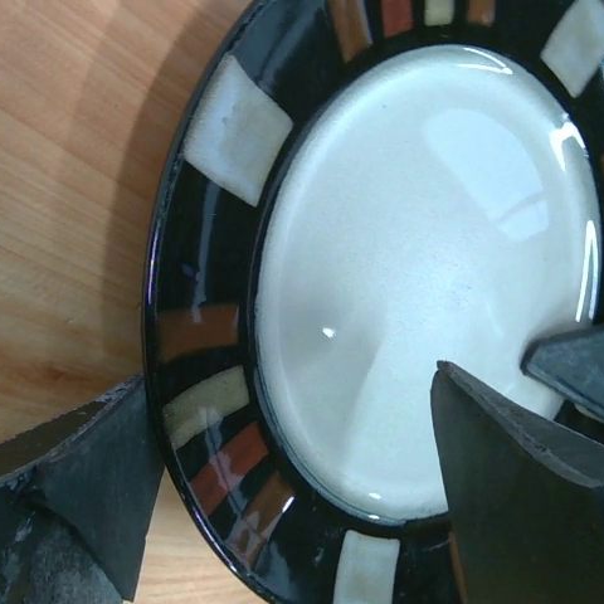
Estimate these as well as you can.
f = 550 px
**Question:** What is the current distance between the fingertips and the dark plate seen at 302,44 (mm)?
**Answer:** 83

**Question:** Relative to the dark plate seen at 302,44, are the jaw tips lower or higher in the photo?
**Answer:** lower

